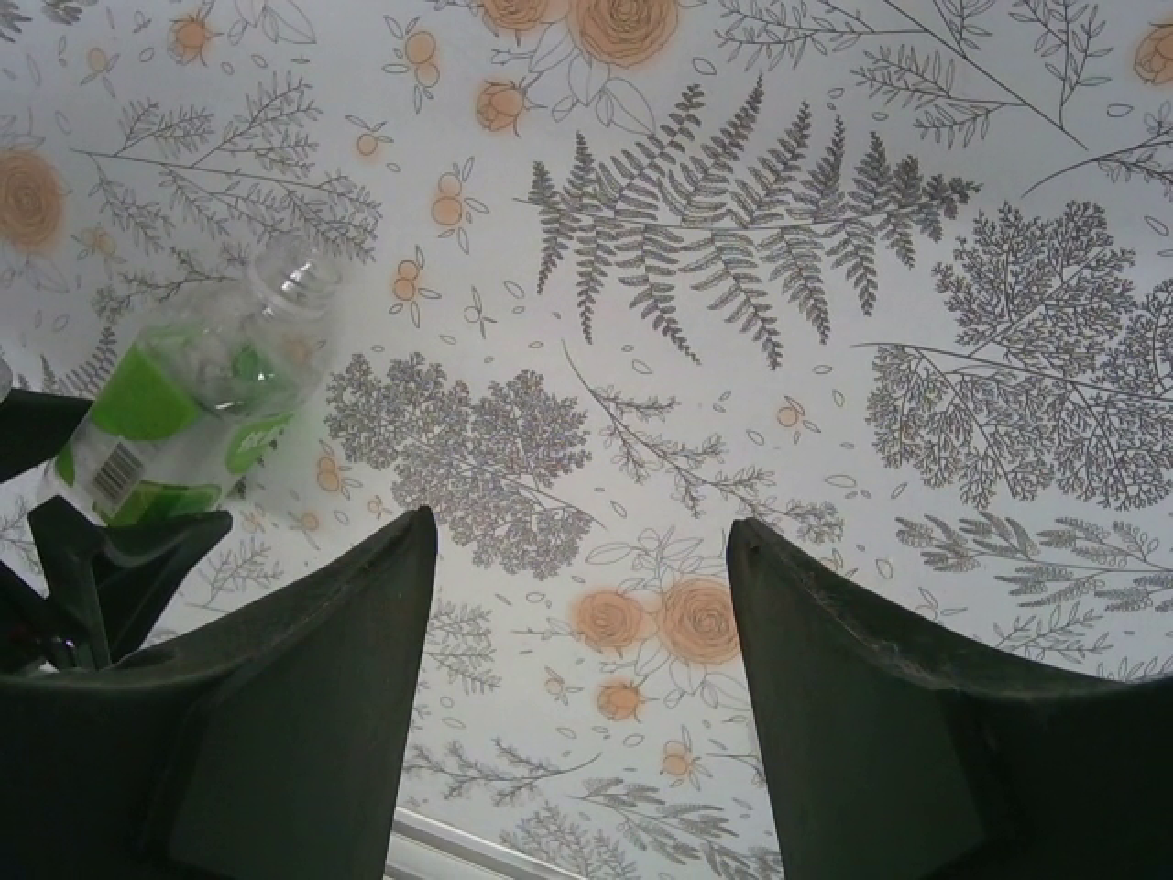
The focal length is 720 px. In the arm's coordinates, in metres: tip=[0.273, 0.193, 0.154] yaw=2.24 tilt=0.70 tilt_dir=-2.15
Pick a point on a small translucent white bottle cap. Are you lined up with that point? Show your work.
Small translucent white bottle cap: pixel (295, 274)
Where the gripper would land if lowered vertically: (680, 414)
Error right in the image ≈ -0.166 m
Error up in the image ≈ 0.054 m
Image right, in the arm's axes = (cos(yaw), sin(yaw)) = (cos(2.24), sin(2.24)) = (-0.620, 0.784)
Image up, in the arm's axes = (-sin(yaw), cos(yaw)) = (-0.784, -0.620)
Move = error right × image right + error up × image up = -0.166 × (-0.620, 0.784) + 0.054 × (-0.784, -0.620) = (0.061, -0.164) m
Target = tip + move = (0.273, 0.193) + (0.061, -0.164) = (0.334, 0.029) m
Distance to move = √(0.061² + (-0.164)²) = 0.175 m
Lined up (within 0.02 m)? 0.175 ≥ 0.02, so no
